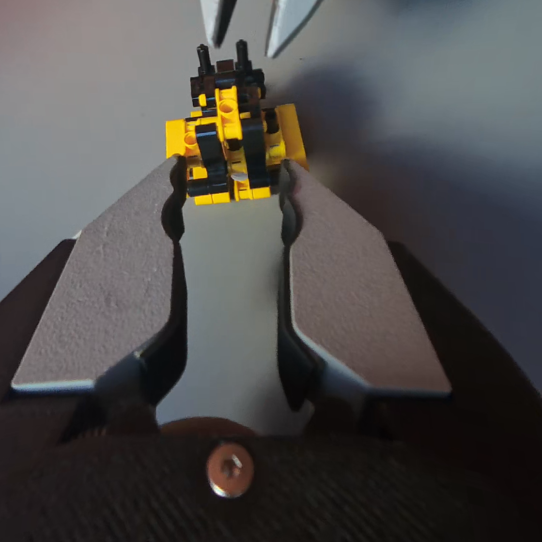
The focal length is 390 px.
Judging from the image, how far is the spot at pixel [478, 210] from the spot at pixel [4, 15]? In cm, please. 31.1 cm.
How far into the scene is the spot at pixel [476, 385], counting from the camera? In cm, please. 7.2 cm.
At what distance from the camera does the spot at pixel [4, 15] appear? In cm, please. 22.0 cm.
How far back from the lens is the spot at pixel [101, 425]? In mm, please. 70 mm.
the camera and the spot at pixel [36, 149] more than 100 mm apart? Yes.
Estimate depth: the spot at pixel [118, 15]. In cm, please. 22.0 cm.
